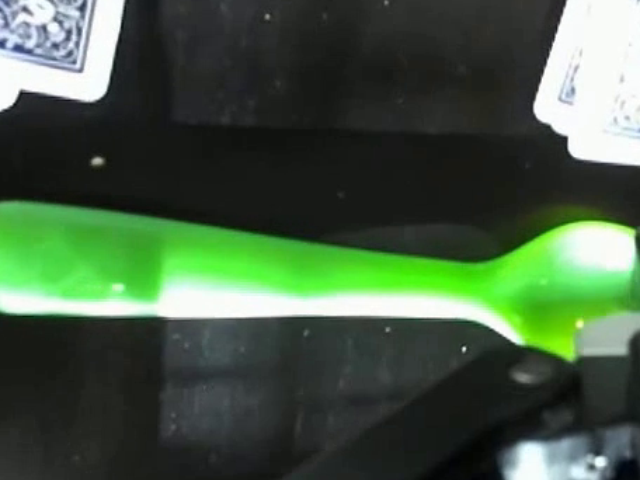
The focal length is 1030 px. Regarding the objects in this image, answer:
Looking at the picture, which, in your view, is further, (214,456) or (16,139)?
(214,456)

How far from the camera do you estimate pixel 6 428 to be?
231 millimetres

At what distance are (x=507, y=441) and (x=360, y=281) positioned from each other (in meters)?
0.12

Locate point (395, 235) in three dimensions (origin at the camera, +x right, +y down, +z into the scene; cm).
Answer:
(1.6, -0.1, 22.6)

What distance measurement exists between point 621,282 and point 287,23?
3.58 inches

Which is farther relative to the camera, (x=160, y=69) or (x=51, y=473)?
(x=51, y=473)

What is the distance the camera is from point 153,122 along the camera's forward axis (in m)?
0.21

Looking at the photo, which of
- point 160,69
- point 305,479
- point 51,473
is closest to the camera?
point 305,479

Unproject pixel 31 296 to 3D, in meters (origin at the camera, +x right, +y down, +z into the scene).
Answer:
(-0.054, 0.010, 0.214)

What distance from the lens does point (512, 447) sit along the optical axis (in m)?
0.11

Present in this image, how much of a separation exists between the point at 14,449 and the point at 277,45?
100 millimetres

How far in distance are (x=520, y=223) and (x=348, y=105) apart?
1.85 inches

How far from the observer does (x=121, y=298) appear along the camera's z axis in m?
0.22

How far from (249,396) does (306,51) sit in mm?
76

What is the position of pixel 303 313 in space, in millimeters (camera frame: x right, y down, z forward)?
(-3, 16, 226)

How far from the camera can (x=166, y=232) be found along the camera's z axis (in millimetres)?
217

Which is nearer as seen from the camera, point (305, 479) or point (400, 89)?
point (305, 479)

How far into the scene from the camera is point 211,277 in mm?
218

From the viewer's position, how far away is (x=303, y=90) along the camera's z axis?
214mm

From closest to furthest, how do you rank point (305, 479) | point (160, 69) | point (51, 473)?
1. point (305, 479)
2. point (160, 69)
3. point (51, 473)

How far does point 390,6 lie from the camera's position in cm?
21.1

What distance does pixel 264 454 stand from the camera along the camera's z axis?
0.782 ft

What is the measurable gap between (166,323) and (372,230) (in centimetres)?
4.7
